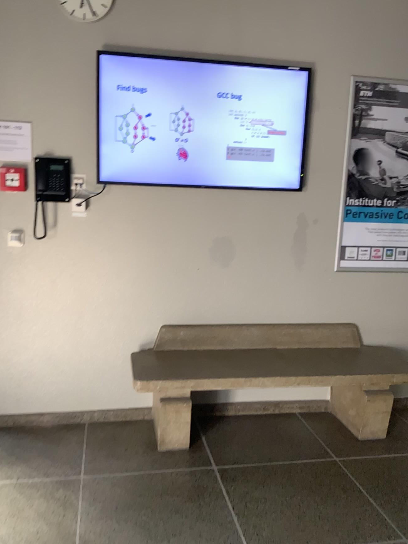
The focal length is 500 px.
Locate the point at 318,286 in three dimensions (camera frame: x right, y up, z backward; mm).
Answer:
(755, -93, -3320)

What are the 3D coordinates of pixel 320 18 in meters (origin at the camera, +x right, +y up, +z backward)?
(0.70, 1.53, -3.05)

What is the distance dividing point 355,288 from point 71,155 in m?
2.01

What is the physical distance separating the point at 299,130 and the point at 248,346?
138 cm

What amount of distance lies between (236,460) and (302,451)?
0.40 metres

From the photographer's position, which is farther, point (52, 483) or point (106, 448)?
point (106, 448)

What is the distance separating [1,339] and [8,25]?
177 centimetres

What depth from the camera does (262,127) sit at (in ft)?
9.94

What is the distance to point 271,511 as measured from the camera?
2296 millimetres

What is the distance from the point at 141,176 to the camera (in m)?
2.93

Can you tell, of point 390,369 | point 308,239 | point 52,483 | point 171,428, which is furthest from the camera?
point 308,239

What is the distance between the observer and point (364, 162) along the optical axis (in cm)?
324

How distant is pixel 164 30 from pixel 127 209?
1.05m

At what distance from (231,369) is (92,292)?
966 mm

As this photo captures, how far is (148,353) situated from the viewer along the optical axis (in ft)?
9.76

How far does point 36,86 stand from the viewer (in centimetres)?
280

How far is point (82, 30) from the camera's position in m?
2.80

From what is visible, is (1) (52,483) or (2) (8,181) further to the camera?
(2) (8,181)

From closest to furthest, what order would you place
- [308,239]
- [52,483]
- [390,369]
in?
[52,483], [390,369], [308,239]

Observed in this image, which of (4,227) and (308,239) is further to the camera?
(308,239)

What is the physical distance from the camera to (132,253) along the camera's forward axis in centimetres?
306

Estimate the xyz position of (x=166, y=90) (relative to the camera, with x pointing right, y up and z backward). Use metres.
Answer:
(-0.21, 1.04, -2.89)

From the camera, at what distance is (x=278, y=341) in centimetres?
319
